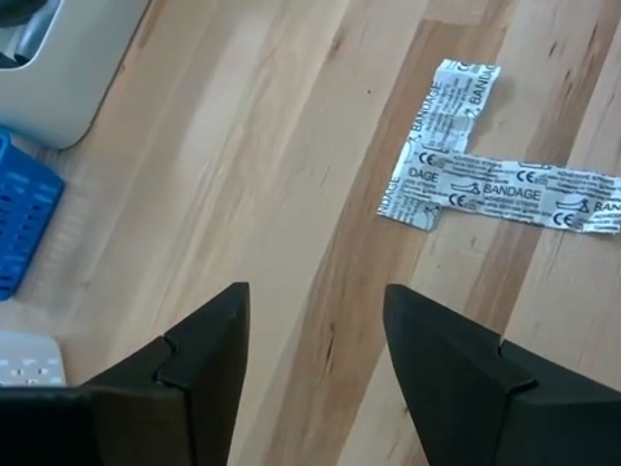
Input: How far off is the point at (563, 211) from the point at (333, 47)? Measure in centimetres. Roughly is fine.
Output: 15 centimetres
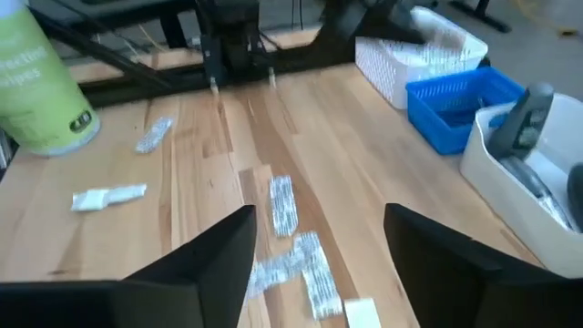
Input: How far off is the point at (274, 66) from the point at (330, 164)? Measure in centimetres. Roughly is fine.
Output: 25 centimetres
